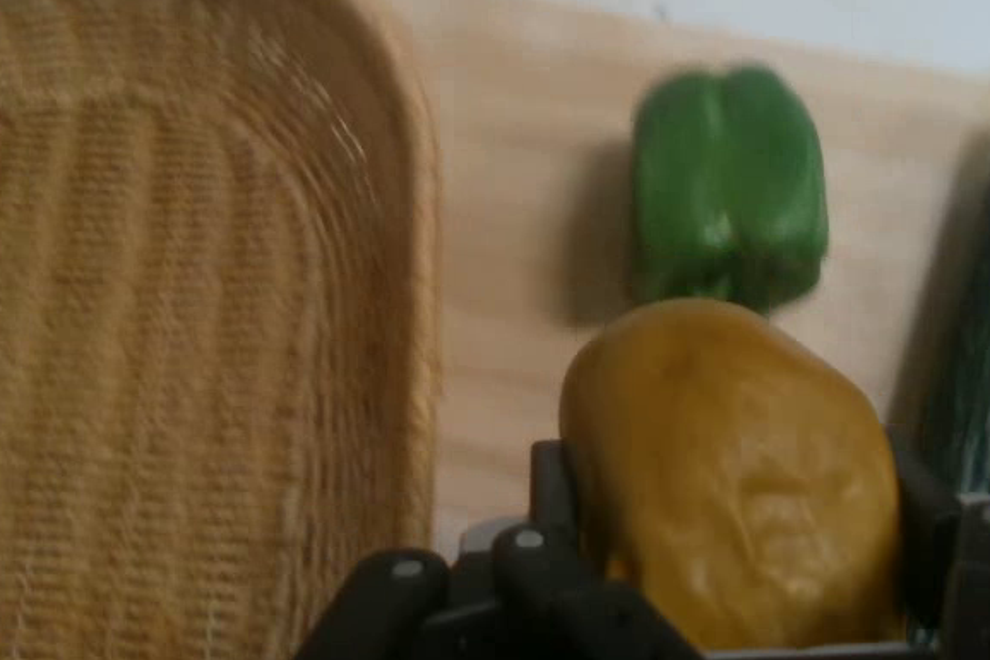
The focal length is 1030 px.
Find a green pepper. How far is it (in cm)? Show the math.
Position in the image: (730, 198)
Edges: (634, 188), (823, 188)
Span in the image = 823 - 634 = 189 px
True span ≈ 5.7 cm
Distance = focal length * true span / span in the image = 1030 * 5.7 / 189 = 31.1 cm
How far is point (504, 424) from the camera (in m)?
0.350
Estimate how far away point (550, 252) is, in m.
0.374
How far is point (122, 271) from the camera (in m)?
0.362
